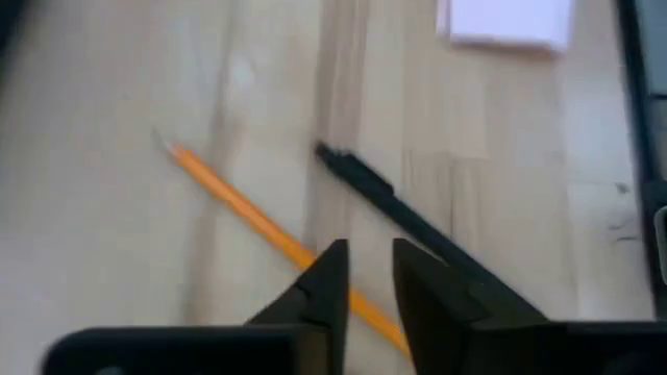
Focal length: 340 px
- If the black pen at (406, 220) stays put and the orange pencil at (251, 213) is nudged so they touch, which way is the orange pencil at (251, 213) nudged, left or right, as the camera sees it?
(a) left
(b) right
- (b)
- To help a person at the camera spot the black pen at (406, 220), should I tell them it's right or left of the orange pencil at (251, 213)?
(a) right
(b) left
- (a)
